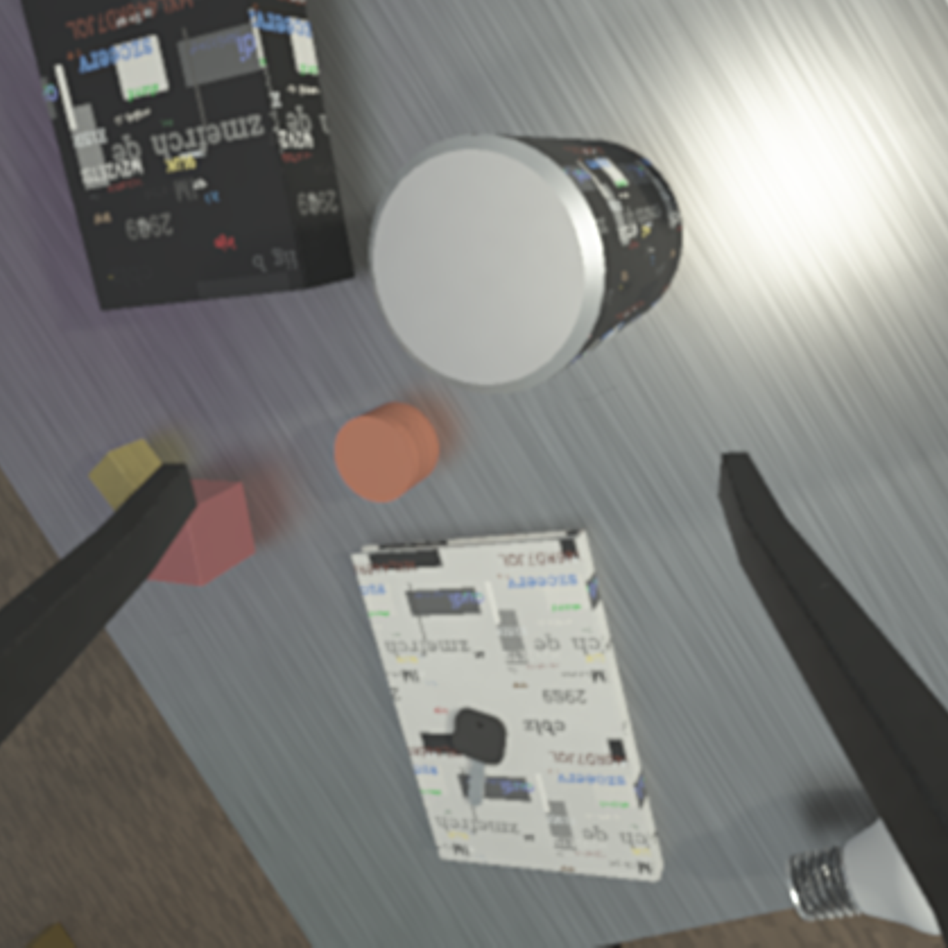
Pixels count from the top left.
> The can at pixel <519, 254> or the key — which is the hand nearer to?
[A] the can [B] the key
A
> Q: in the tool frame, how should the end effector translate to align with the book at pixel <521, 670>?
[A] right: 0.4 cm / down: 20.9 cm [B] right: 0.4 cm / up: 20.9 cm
A
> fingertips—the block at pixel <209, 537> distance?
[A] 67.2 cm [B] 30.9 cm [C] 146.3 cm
B
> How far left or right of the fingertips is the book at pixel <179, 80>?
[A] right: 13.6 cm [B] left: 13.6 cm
B
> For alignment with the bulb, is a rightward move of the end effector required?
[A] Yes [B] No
A
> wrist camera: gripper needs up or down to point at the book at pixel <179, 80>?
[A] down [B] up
B
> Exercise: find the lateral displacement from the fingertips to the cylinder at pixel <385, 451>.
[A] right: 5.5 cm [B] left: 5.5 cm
B
